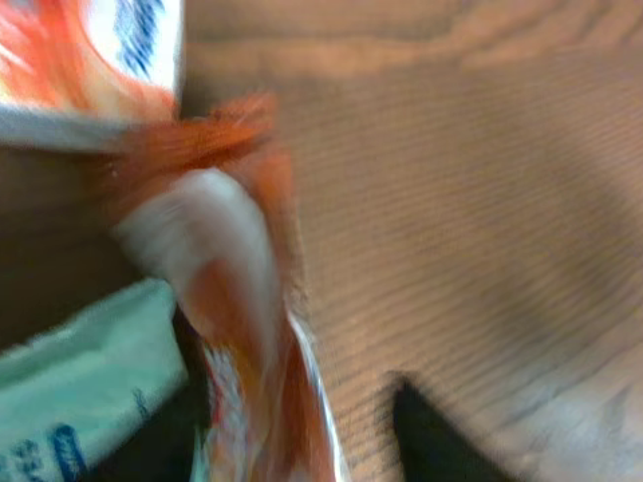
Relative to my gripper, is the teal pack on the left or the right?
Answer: Left.
